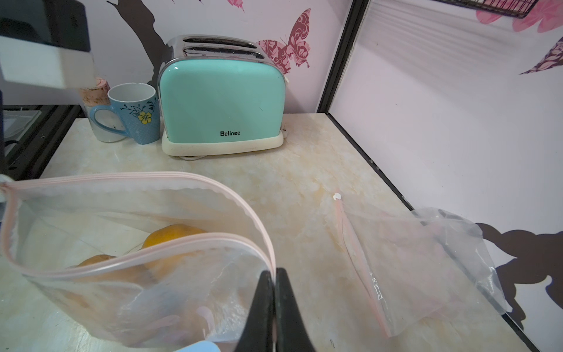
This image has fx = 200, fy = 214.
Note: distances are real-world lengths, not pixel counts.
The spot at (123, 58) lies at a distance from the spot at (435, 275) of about 78.0 centimeters.
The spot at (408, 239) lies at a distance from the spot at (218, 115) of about 44.0 centimeters.
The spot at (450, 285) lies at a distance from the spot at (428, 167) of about 22.0 centimeters.
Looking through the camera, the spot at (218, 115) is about 39.5 centimeters away.
